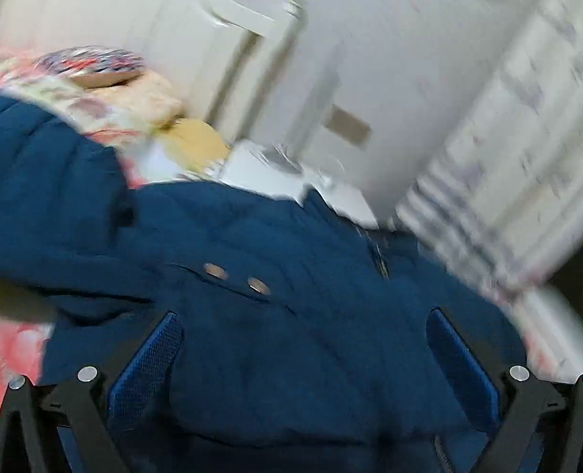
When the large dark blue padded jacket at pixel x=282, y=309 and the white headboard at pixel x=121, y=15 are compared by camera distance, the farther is the white headboard.
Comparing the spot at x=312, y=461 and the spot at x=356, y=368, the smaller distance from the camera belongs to the spot at x=312, y=461.
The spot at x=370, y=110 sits 969 mm from the camera.
